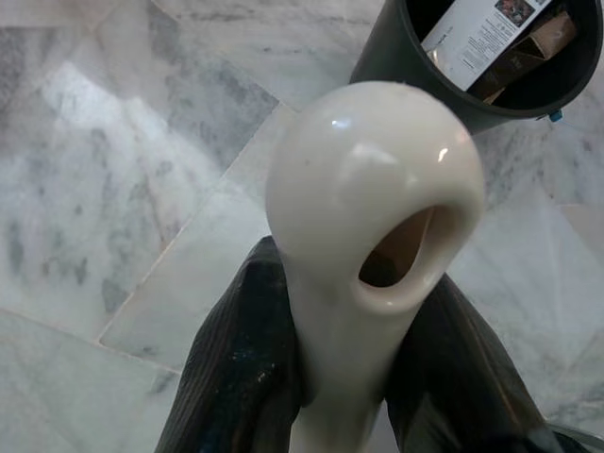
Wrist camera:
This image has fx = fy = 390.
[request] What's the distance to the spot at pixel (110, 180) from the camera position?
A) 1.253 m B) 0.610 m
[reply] B
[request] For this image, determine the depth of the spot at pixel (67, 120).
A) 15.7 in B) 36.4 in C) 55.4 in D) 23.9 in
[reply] D
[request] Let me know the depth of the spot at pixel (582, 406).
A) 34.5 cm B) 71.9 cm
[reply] B
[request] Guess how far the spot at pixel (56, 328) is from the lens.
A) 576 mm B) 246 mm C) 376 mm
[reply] A
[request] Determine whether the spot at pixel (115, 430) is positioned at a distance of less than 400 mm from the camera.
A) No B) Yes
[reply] A
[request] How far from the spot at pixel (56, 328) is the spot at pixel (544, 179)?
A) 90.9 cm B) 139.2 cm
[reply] A
